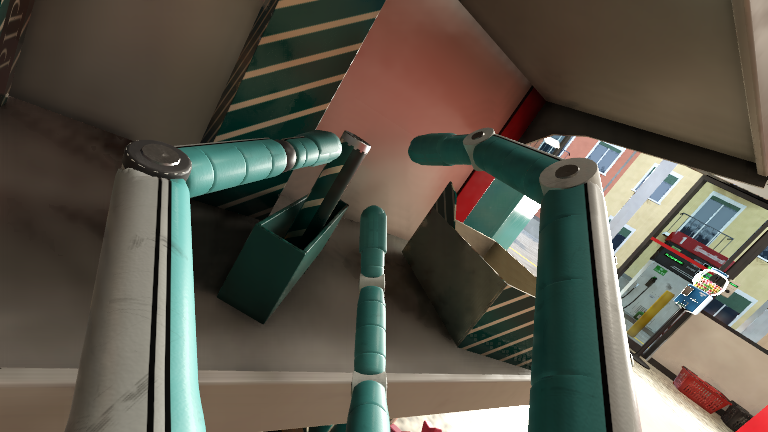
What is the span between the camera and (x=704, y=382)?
12.630ft

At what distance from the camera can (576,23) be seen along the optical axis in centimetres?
30.8

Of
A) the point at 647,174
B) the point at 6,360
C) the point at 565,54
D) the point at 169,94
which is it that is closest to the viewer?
the point at 6,360

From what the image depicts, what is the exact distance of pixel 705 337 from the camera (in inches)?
155.67

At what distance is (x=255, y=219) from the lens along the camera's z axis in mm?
340

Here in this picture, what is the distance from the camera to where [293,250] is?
20.5 centimetres

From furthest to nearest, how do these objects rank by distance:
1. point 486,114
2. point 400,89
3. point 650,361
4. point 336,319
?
point 650,361 → point 486,114 → point 400,89 → point 336,319

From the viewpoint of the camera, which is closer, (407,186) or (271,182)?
(271,182)

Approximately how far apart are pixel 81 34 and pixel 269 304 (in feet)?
0.98

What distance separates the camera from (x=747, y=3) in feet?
0.60

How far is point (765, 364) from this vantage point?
12.120 ft

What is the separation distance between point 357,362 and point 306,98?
0.24 meters

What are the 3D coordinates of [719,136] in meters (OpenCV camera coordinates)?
(0.345, -0.082, 0.341)

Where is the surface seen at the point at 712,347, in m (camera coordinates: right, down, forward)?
(3.881, 1.554, 3.918)

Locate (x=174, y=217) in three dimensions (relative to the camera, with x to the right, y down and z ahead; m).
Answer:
(-0.045, 0.000, 0.071)

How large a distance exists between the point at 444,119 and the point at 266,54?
0.962ft

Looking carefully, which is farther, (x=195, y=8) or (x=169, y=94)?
(x=169, y=94)

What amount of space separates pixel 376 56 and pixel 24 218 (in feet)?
1.16

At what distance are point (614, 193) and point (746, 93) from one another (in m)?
18.48

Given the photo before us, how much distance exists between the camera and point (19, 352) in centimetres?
13.4

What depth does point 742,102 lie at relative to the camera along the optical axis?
0.896 feet

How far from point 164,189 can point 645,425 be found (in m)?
2.76

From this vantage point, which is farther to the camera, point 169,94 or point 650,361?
point 650,361
